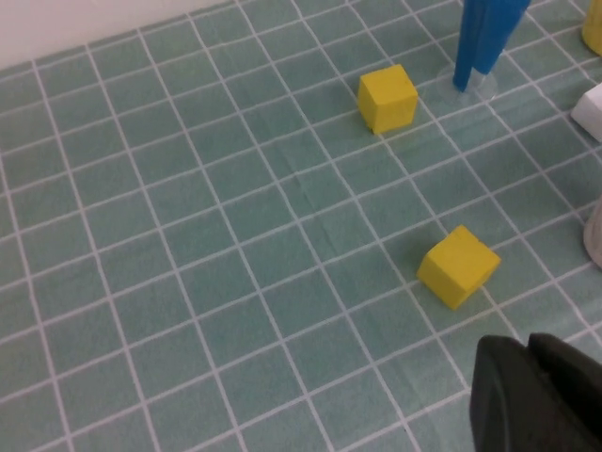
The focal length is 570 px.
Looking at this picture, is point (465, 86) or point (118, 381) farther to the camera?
point (465, 86)

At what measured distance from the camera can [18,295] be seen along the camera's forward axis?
413 millimetres

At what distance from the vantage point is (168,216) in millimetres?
447

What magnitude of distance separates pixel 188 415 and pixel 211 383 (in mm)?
24

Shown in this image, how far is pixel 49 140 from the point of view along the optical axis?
0.488 meters

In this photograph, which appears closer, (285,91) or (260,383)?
(260,383)

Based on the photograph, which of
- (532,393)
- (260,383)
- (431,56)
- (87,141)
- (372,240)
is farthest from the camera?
(431,56)

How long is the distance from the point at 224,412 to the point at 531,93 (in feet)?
1.233

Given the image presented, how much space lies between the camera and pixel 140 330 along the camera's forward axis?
0.398m

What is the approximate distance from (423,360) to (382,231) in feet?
0.339

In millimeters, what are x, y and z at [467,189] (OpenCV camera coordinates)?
(131, -35, 458)

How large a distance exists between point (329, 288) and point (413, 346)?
0.071 m

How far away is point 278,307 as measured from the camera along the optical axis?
406mm

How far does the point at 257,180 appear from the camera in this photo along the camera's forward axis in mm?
465

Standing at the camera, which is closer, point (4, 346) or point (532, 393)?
point (532, 393)

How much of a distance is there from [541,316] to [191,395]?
0.804 ft

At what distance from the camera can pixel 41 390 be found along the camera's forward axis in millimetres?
377

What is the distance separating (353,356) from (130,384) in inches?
5.85

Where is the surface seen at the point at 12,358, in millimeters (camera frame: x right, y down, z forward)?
(-195, 84, 389)

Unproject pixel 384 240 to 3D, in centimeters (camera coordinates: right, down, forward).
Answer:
(6.1, 0.6, 43.4)

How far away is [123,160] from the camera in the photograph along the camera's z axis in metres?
0.477

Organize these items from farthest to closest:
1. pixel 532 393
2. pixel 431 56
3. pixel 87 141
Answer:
pixel 431 56
pixel 87 141
pixel 532 393

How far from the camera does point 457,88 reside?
510mm
